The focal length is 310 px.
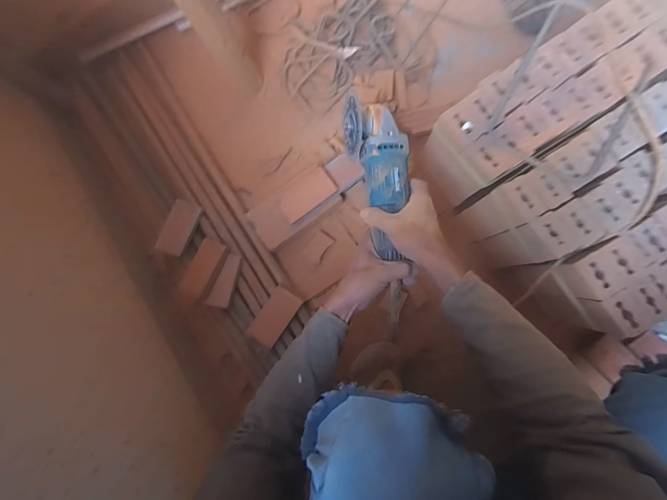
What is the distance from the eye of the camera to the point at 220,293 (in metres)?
0.65

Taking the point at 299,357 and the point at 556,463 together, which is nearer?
the point at 556,463

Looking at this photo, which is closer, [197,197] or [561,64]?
[561,64]

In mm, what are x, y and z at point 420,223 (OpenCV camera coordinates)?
(112, -34, 406)

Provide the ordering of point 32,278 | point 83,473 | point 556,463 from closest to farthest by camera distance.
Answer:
point 556,463 → point 83,473 → point 32,278

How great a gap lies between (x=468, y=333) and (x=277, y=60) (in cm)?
74.5

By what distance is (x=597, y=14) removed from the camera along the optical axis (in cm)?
47.2

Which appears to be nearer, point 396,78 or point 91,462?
point 91,462

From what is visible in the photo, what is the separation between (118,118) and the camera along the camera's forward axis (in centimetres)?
73.4

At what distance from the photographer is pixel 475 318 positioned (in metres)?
0.37

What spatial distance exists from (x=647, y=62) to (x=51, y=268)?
0.92 metres

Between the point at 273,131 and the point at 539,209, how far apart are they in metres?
0.57

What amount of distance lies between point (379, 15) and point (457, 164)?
420 mm

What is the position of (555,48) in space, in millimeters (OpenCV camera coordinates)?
(330, -300, 469)

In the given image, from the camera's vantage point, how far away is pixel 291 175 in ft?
2.38

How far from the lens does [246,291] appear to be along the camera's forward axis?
0.68 m

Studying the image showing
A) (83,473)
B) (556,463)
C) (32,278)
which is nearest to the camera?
(556,463)

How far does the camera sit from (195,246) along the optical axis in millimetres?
673

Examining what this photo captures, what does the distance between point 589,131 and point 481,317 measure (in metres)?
0.33

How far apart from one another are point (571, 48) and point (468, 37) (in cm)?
31.2

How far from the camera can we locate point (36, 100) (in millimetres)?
632

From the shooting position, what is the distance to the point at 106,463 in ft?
1.27

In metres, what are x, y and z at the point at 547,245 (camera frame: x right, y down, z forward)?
(0.305, -0.006, 0.448)
